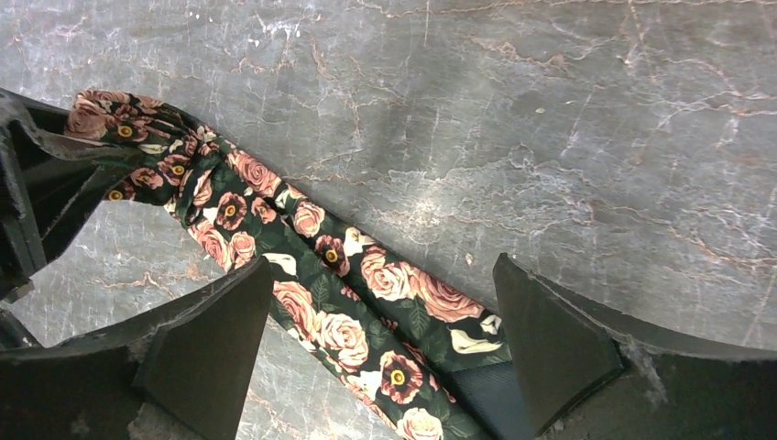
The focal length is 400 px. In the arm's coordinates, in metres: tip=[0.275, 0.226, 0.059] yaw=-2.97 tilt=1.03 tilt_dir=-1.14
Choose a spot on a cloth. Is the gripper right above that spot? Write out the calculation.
Cloth: pixel (392, 329)
Spot straight below the gripper: (422, 263)
Offset right in the picture ≈ -0.016 m
Offset up in the picture ≈ -0.033 m
Picture right, in the arm's axes = (cos(yaw), sin(yaw)) = (cos(-2.97), sin(-2.97)) = (-0.985, -0.171)
Picture up, in the arm's axes = (-sin(yaw), cos(yaw)) = (0.171, -0.985)
Move = offset right · picture right + offset up · picture up = -0.016 · (-0.985, -0.171) + (-0.033) · (0.171, -0.985) = (0.010, 0.035) m
Target = tip + move = (0.275, 0.226) + (0.010, 0.035) = (0.285, 0.261) m
Distance to move = √(0.010² + 0.035²) = 0.036 m
Lined up (within 0.02 m)? 0.036 ≥ 0.02, so no
